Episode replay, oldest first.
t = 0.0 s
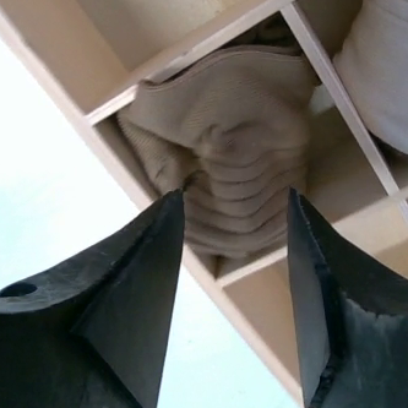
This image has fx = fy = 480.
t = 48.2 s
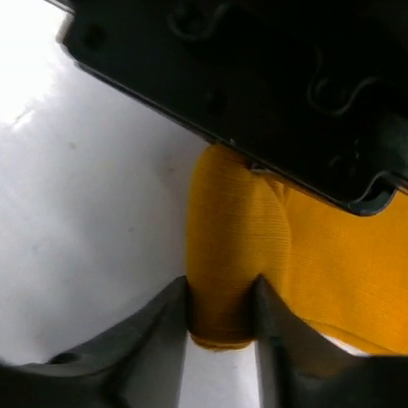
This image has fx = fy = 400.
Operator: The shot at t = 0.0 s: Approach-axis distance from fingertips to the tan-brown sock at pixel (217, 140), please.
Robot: 2.0 cm from the fingertips.
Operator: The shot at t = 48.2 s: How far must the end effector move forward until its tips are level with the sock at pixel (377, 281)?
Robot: Approx. 2.4 cm.
